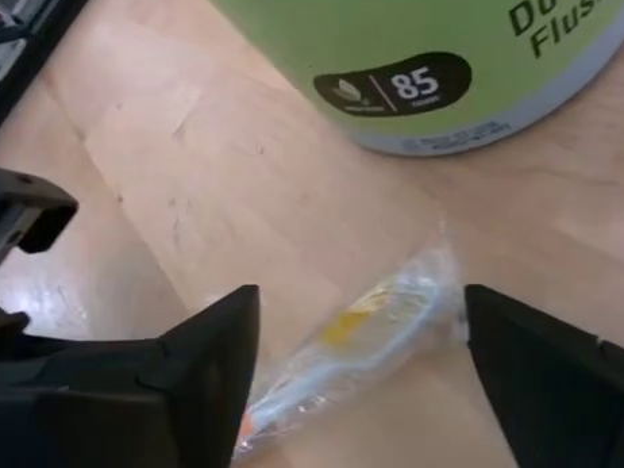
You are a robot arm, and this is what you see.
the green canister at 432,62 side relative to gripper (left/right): right
